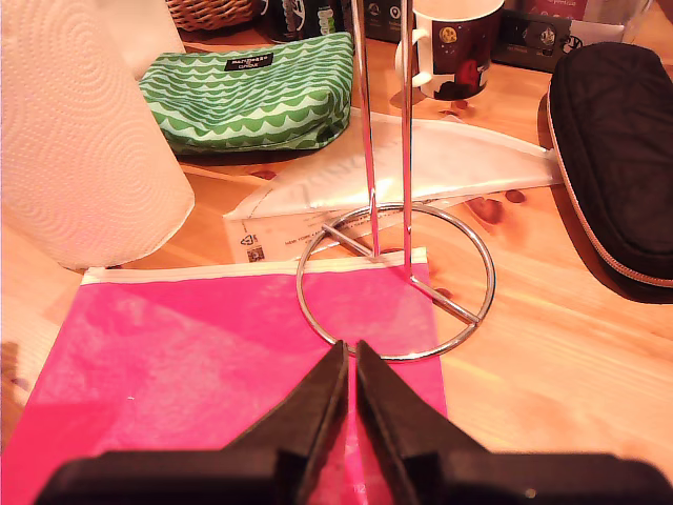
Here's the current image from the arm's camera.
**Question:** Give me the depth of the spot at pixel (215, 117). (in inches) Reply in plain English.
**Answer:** Looking through the camera, the spot at pixel (215, 117) is about 17.2 inches away.

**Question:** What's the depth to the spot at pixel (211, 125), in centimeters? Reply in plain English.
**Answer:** The camera sees the spot at pixel (211, 125) at a depth of 42.0 centimeters.

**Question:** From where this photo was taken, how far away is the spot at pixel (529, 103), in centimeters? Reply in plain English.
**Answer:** In camera coordinates, the spot at pixel (529, 103) has a depth of 43.6 centimeters.

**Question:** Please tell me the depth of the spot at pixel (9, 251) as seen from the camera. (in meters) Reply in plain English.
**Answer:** From where the picture was taken, the spot at pixel (9, 251) is about 0.395 meters away.

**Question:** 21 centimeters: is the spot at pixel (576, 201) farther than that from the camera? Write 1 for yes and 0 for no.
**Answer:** 1

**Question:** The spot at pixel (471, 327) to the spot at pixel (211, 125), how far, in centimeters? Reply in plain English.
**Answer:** The segment joining the spot at pixel (471, 327) and the spot at pixel (211, 125) has a length of 28.1 centimeters.

